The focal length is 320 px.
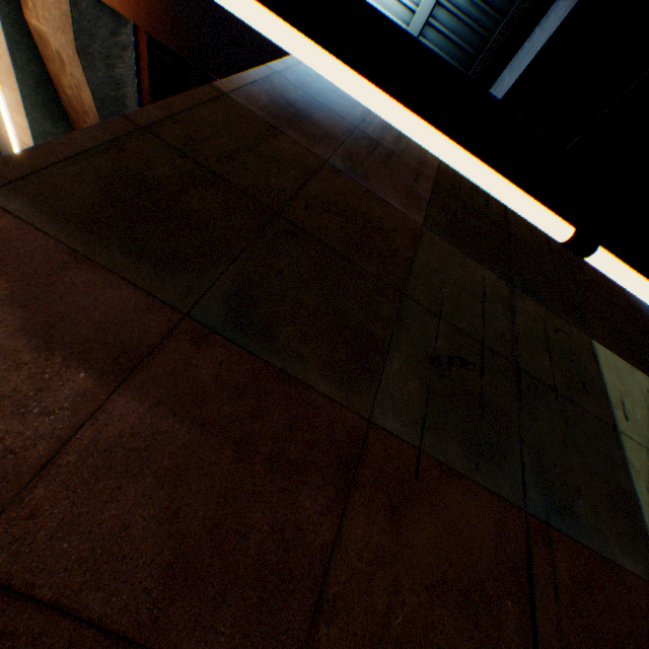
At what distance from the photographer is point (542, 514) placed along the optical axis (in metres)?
2.63

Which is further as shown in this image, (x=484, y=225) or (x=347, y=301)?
(x=484, y=225)

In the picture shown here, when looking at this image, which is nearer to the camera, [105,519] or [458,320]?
[105,519]

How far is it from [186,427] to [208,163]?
2.59 m

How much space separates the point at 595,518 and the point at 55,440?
13.4 feet

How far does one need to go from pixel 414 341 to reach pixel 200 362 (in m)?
1.94

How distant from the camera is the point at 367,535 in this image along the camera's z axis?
78.2 inches

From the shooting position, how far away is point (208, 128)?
11.6ft

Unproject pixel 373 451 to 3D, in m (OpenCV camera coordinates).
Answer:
(0.35, 0.90, 2.30)

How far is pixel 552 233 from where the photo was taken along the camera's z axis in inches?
58.6

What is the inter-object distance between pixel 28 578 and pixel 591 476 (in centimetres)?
423

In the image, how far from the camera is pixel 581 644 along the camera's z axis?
2189mm

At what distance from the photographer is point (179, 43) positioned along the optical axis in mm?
8250

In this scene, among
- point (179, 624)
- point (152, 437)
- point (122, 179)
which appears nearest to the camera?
point (179, 624)

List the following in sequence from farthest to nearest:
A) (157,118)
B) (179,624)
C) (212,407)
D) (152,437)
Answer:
(157,118) > (212,407) > (152,437) > (179,624)

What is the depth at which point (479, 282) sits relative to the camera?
4.22 metres

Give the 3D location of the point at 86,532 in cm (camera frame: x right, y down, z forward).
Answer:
(-109, 95, 148)

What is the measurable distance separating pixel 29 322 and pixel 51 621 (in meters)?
1.43

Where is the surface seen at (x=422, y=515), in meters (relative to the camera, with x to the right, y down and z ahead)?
(0.66, 1.30, 2.20)

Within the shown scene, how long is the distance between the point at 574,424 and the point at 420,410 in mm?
2056

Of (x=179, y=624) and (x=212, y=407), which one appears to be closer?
(x=179, y=624)

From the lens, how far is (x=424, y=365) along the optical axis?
117 inches

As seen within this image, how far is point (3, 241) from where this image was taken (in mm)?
2008
